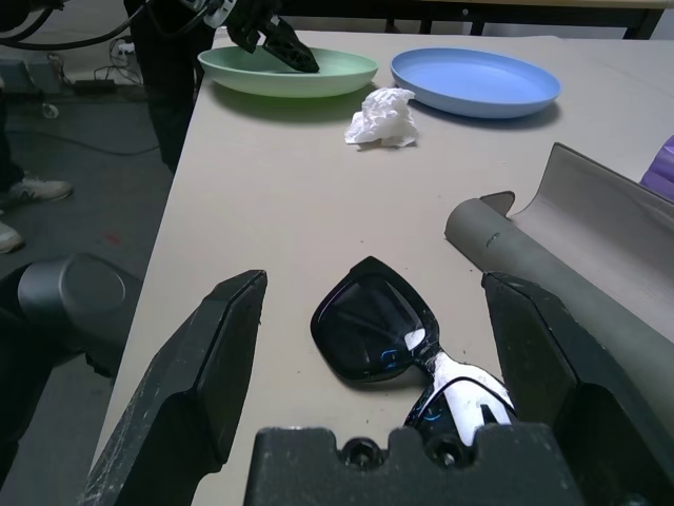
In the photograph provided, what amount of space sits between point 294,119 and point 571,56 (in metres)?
0.509

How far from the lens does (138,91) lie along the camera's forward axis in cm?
204.1

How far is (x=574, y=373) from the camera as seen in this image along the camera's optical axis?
0.258 feet

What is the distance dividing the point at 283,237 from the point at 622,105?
0.463m

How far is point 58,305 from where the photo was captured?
13.41 inches

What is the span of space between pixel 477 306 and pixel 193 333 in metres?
0.169

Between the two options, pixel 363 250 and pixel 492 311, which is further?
pixel 363 250

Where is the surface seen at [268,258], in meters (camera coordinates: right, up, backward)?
(-0.038, -0.005, -0.237)

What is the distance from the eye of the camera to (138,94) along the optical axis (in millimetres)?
2056

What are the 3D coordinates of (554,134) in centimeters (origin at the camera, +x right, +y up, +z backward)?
(21.4, 11.2, -40.4)

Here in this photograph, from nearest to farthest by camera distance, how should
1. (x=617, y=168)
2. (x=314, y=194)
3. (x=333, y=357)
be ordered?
(x=333, y=357) → (x=314, y=194) → (x=617, y=168)

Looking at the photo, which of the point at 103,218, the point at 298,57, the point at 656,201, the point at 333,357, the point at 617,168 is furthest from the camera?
the point at 103,218

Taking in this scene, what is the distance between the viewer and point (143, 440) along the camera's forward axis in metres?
0.068

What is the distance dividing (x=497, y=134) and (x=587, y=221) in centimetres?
16.3

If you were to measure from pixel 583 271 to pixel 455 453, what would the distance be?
0.222 metres

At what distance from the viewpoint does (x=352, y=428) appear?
0.165 m

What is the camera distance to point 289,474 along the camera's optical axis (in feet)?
0.190

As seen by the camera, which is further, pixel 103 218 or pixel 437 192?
pixel 103 218

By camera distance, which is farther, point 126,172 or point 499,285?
point 126,172

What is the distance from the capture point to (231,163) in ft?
1.034

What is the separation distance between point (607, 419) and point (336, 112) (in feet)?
1.224

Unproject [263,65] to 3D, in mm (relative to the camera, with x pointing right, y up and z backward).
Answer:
(-84, 214, -482)

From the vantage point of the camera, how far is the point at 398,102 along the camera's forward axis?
0.342 metres
